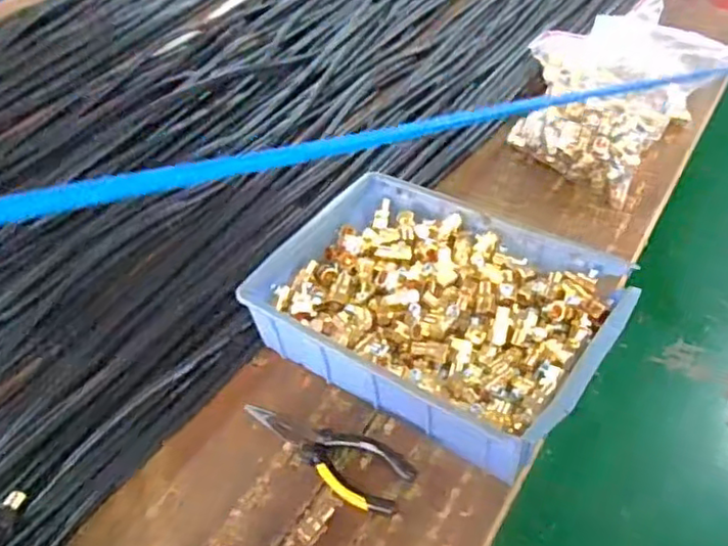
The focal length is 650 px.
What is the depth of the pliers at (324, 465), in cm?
54.3
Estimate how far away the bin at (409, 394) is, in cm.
60.0
